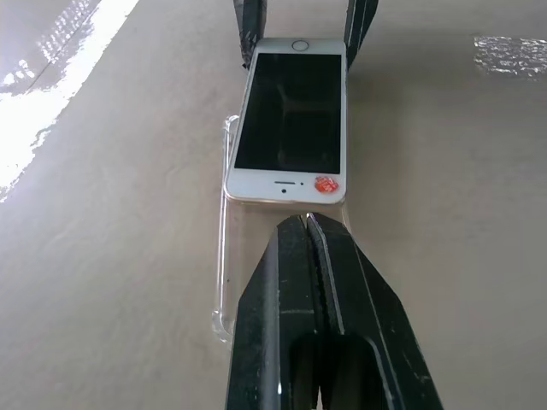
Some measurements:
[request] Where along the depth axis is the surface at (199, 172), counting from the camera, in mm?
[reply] 176 millimetres.
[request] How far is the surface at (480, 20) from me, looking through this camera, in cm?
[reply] 22.9 centimetres.
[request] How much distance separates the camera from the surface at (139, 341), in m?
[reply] 0.132 metres.
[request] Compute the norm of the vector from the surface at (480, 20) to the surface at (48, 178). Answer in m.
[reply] 0.291 metres.
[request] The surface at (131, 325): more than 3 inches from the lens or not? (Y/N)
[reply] Y.
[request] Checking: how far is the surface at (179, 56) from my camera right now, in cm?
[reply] 22.8 centimetres.
